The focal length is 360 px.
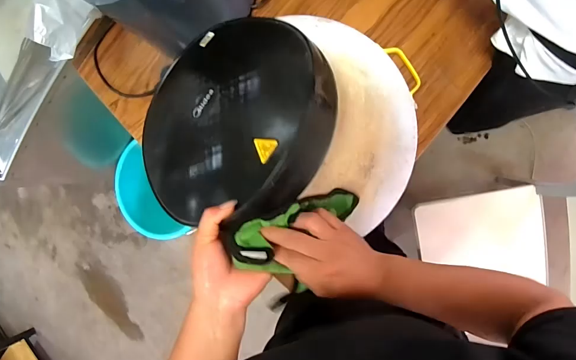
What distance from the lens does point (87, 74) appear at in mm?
718

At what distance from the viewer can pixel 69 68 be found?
71.1cm

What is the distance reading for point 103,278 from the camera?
5.156 feet

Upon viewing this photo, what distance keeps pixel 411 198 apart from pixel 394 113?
0.84 meters

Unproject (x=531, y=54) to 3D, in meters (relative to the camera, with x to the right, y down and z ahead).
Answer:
(0.354, -0.182, 0.420)

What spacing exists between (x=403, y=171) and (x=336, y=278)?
0.841 feet

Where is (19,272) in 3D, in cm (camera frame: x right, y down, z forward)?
(-149.0, 51.9, 156.4)

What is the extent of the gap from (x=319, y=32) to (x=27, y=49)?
27.89 inches

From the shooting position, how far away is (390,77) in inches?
22.28

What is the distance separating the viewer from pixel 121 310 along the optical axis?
1.55 meters

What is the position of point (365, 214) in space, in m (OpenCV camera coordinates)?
(0.125, 0.055, 0.573)

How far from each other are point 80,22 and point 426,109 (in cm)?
61.8

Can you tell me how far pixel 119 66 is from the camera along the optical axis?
710 millimetres

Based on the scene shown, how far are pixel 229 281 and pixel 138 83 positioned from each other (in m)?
0.53

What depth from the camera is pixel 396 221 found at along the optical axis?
127.9 cm

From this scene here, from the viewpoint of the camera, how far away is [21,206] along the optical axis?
62.59 inches

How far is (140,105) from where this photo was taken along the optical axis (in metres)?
0.70
